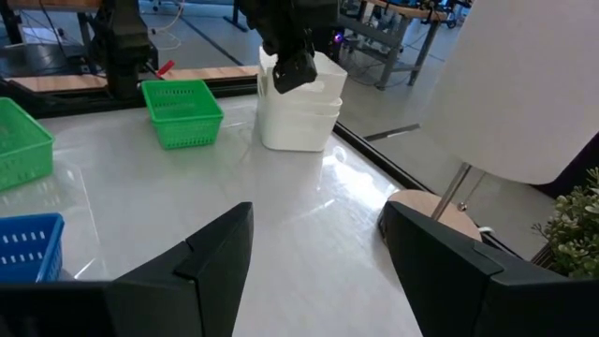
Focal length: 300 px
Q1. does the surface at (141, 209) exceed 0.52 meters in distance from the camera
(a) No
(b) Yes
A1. (a)

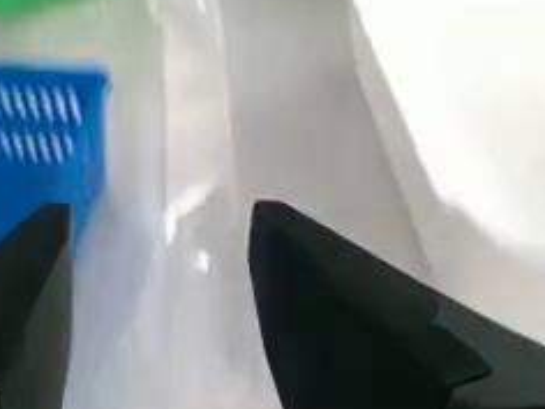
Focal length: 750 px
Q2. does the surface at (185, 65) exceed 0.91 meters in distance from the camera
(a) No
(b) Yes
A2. (a)

